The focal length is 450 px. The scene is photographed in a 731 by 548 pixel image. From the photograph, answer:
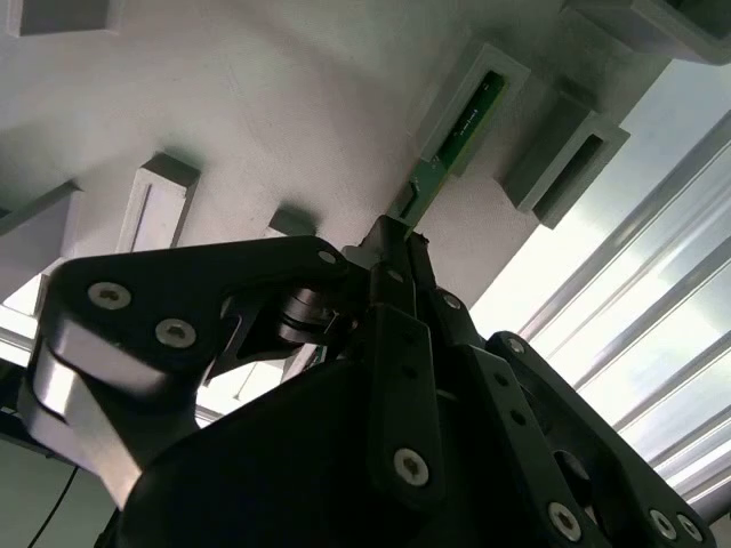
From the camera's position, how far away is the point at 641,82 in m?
0.142

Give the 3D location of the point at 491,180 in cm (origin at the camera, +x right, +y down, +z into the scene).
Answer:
(4.5, -3.2, 15.9)

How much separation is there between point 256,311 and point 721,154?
0.555 feet

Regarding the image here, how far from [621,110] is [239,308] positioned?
0.136m

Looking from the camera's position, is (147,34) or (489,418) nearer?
(489,418)

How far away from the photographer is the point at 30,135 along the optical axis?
157mm

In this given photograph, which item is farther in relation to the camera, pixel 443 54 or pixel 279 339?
pixel 443 54

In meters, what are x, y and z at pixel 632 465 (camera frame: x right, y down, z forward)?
(0.054, 0.039, 0.089)

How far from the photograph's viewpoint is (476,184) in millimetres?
160

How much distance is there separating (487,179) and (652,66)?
6.0cm

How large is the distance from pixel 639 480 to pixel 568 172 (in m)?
0.086

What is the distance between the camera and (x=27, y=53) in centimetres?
14.3

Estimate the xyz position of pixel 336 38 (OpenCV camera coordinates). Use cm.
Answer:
(-0.8, -7.2, 13.8)

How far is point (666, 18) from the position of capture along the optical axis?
100 millimetres

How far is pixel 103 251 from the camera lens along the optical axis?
18.1 cm

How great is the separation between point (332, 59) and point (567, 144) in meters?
0.075

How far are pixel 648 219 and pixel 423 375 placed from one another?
0.139 m

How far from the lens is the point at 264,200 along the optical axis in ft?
0.544

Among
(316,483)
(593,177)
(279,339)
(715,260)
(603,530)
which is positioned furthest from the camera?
(715,260)

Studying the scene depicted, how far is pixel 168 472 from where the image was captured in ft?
0.180

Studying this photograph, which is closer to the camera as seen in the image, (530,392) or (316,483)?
(316,483)

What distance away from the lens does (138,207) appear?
159 mm

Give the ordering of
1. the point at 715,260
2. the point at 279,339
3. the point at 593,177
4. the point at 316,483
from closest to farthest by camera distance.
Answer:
the point at 316,483 → the point at 279,339 → the point at 593,177 → the point at 715,260
